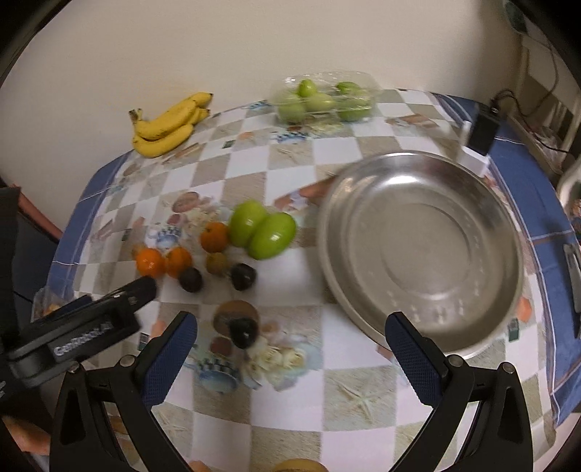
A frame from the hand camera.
Find the distance between the green fruits at pixel (272, 234) and the camera. -> 8.4 inches
How far away from the viewer does the plate at pixel (421, 250) sit? -> 8.1 inches
how far is the plate at pixel (421, 250) from the dark plum at pixel (242, 333) in real life -> 7.7 inches
What is the distance between the camera and the spot at pixel (129, 206)? -> 14.0 inches
So how far away from us is the dark plum at pixel (242, 333) in this picture? -> 7.4 inches
